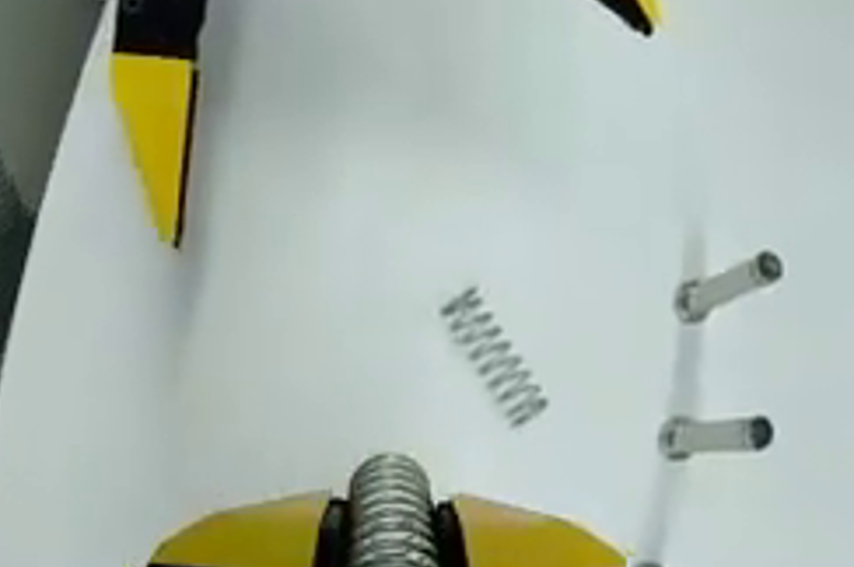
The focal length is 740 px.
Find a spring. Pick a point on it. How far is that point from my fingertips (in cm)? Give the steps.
Where the fingertips would meet: pixel (396, 520), depth: about 12.5 cm
Spring: pixel (474, 330), depth: about 26.3 cm
Forward = object depth - fingertip depth = 26.3 - 12.5 = 13.8 cm
Right of the fingertips: about 3.2 cm
Down from the fingertips: about -0.8 cm
Straight-line distance = sqrt(forward^2 + right^2 + down^2) = sqrt(13.8^2 + 3.2^2 + (-0.8)^2) = 14.2 cm
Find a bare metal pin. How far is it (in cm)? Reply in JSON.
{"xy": [701, 295], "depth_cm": 25.7}
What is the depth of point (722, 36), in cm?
31.9
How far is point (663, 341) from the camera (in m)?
0.27
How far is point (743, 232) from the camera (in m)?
0.28
